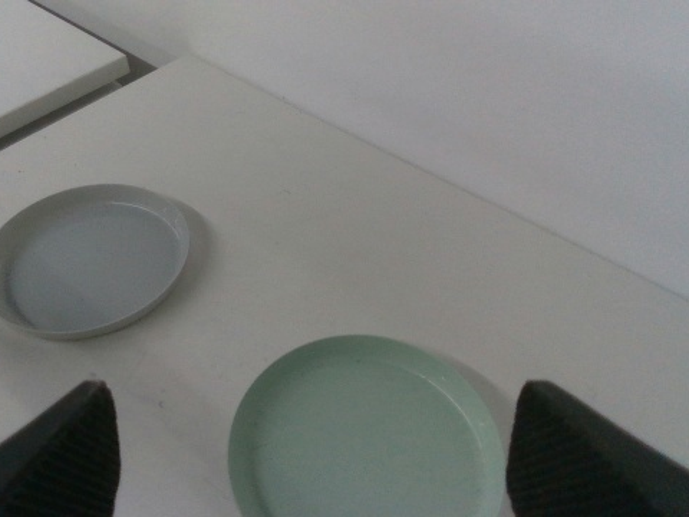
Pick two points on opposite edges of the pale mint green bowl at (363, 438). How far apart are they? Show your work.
Real span ≈ 19.2 cm
Opposite edges: (233, 426), (494, 426)
Apparent span = 494 - 233 = 261 px
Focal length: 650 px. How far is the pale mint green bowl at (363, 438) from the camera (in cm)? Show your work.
Depth = focal length × real span / apparent span = 650 × 19.2 / 261 = 47.8 cm
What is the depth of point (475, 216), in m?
0.64
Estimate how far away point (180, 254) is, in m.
0.61
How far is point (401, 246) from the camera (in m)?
0.61
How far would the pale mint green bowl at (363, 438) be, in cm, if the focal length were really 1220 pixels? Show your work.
Depth = focal length × real span / apparent span = 1220 × 19.2 / 261 = 89.7 cm
